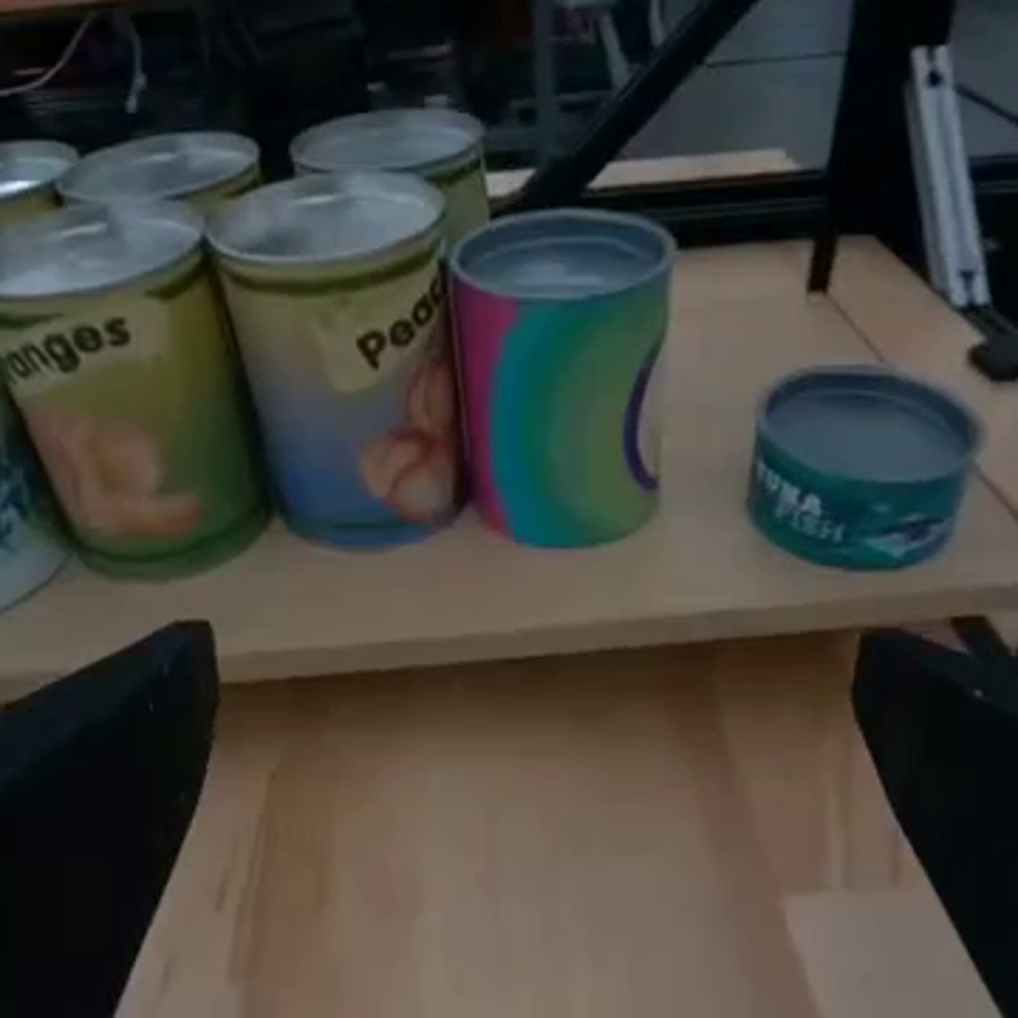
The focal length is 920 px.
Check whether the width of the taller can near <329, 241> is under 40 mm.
No
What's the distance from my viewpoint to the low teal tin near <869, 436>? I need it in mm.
Around 279 mm
